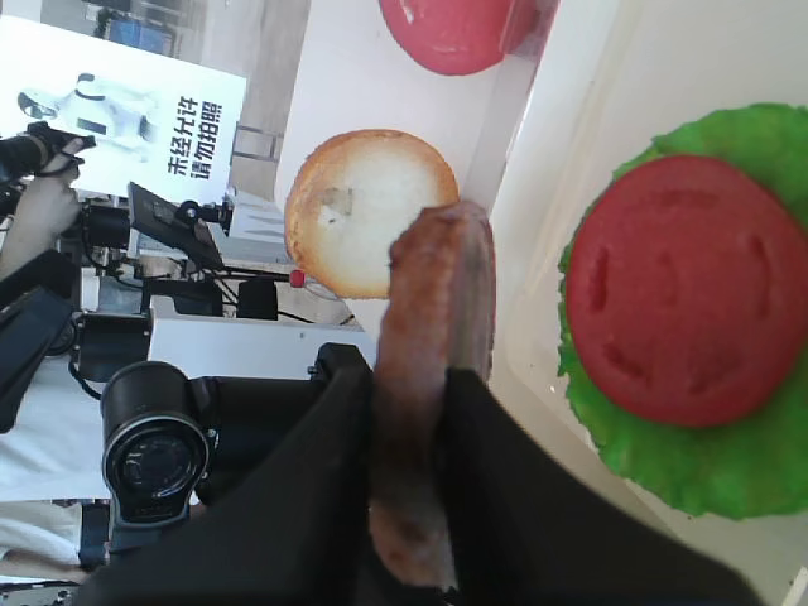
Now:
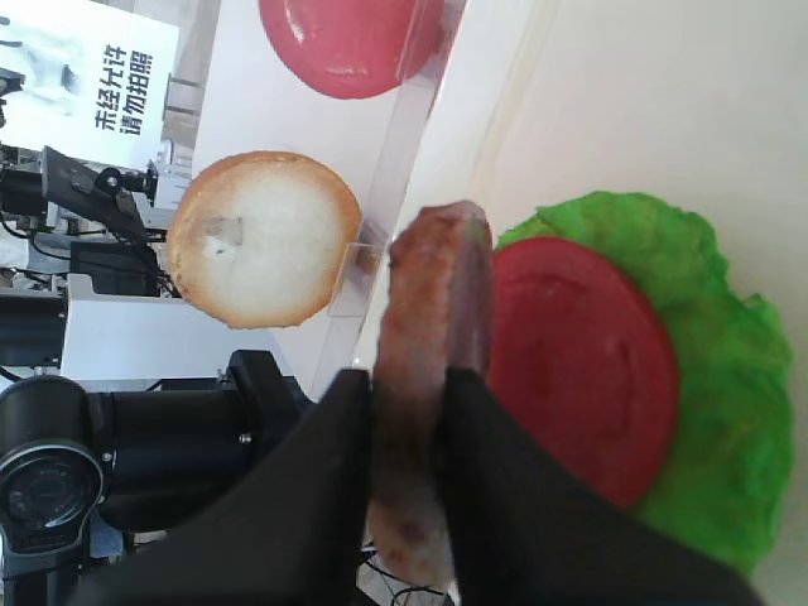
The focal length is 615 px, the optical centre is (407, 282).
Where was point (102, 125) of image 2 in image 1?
[175, 170]
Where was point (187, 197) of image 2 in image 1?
[304, 170]
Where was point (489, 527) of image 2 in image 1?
on the gripper
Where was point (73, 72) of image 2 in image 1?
[150, 122]
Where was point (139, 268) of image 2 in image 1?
[207, 301]
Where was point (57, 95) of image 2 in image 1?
[134, 144]
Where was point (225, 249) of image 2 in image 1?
[336, 219]
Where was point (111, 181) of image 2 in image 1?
[190, 212]
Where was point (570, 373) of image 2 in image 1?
[698, 277]
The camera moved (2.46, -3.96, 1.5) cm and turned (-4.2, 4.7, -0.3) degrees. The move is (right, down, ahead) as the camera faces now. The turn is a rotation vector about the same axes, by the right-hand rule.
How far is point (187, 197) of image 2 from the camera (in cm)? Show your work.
In image 1: (304, 170)
Lens distortion: small
Corrected for the turn = (304, 170) rotated by (4.2, -4.7, 0.3) degrees = (250, 120)
Shift in y = 120 - 197 = -77 px
Pixels from centre = 120 - 282 = -162 px
Depth = (focal length × move down - pixels from centre × move ahead) / shift = (615 × (-3.96) - (-162) × 1.5) / (-77) = (-2435.4 - (-243)) / (-77) = -2192.4 / (-77) = 28.5 cm
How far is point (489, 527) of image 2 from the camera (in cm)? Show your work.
In image 1: it moves with the camera, so can't triangulate
Depth by eye ≈ 7.0 cm
